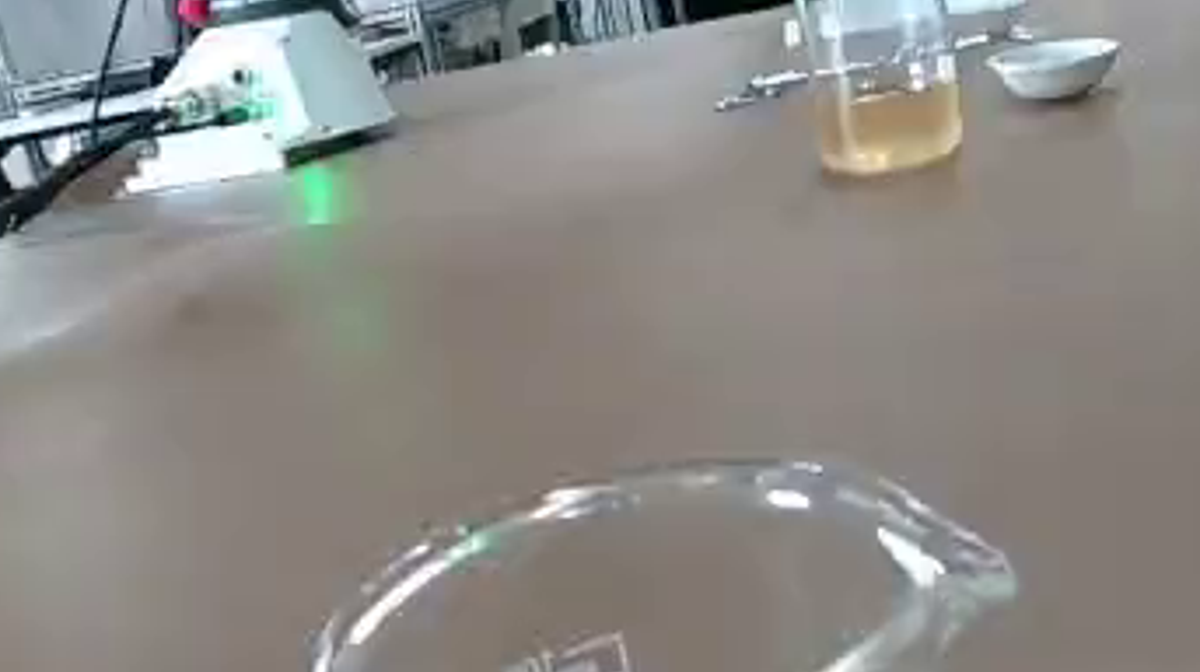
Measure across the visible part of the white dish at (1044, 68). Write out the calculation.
Actual span ≈ 5.8 cm
Opposite edges: (995, 70), (1107, 70)
Span in the image = 1107 - 995 = 112 px
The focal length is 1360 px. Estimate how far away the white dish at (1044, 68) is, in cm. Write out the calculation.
Distance = focal length × actual span / span in the image = 1360 × 5.8 / 112 = 70.4 cm
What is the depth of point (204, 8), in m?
1.13
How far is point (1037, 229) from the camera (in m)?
0.50
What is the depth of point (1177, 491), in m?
0.28
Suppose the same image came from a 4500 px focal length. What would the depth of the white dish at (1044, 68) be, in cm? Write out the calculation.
Distance = focal length × actual span / span in the image = 4500 × 5.8 / 112 = 233.0 cm
